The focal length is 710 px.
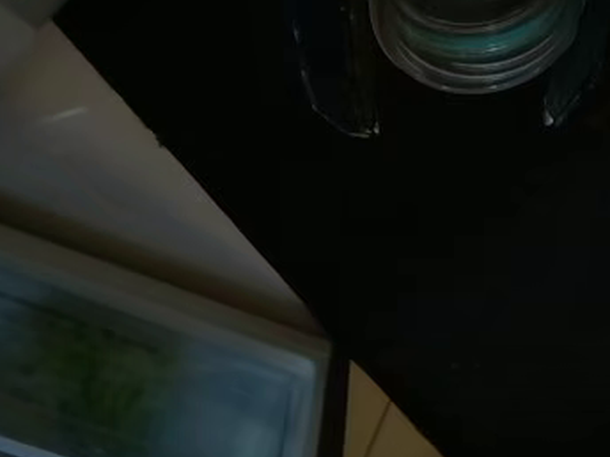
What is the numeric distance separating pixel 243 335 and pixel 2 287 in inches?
9.41

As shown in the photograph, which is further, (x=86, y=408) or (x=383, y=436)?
(x=383, y=436)

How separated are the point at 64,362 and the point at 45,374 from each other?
2.9cm

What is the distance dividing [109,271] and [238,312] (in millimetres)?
142

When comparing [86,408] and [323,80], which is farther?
[86,408]

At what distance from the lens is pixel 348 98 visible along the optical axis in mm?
88

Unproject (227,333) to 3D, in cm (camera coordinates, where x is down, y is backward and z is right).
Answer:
(11.0, -76.3, -7.8)

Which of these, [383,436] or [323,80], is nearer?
[323,80]

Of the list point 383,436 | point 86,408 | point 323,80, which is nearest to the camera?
point 323,80

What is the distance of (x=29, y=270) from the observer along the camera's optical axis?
0.751 m

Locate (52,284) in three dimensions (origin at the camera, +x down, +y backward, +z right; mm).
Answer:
(55, -748, -250)

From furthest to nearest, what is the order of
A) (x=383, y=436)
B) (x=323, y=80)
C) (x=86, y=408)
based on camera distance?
(x=383, y=436) → (x=86, y=408) → (x=323, y=80)

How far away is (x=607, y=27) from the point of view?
3.02 inches

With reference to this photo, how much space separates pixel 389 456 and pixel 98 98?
543 millimetres

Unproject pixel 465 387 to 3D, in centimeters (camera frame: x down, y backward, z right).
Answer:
(19.4, -85.1, 19.6)

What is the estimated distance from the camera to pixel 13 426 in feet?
1.859

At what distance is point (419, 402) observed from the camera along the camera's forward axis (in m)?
0.865

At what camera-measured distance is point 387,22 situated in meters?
0.088

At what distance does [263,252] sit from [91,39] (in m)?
0.290

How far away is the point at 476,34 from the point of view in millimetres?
90

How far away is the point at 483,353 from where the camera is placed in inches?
32.91

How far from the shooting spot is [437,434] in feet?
2.879

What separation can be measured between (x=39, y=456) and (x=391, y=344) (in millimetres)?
421
